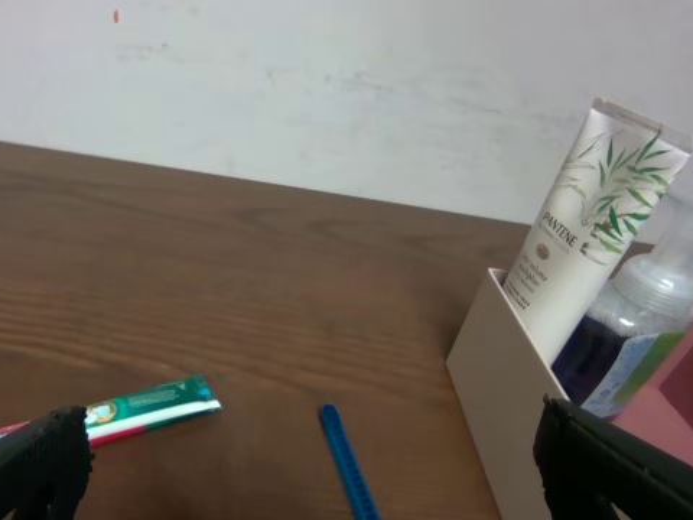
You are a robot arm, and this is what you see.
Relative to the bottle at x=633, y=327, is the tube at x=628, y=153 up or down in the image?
Up
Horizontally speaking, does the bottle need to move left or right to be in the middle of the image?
Left
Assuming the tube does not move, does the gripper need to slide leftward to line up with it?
Nope
